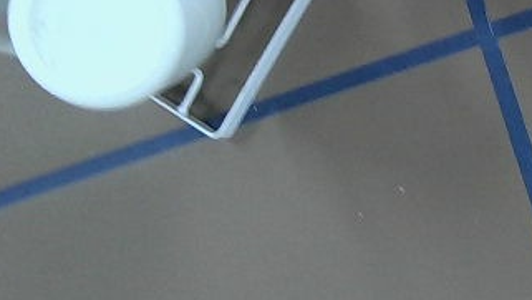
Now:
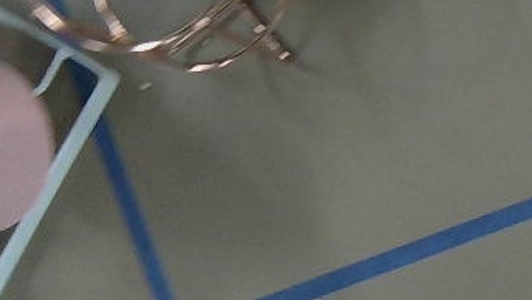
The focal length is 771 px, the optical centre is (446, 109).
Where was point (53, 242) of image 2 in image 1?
out of view
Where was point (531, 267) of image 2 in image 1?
out of view
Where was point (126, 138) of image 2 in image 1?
out of view
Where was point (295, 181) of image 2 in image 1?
out of view
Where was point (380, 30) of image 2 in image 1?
out of view
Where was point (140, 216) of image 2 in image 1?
out of view
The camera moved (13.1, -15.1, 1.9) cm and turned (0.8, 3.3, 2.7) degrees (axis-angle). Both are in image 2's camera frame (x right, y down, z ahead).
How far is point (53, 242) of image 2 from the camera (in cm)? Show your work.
Match in image 1: out of view, so can't triangulate
Estimated depth ≈ 39.5 cm
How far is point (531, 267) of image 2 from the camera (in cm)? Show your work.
Match in image 1: out of view, so can't triangulate
Estimated depth ≈ 37.5 cm
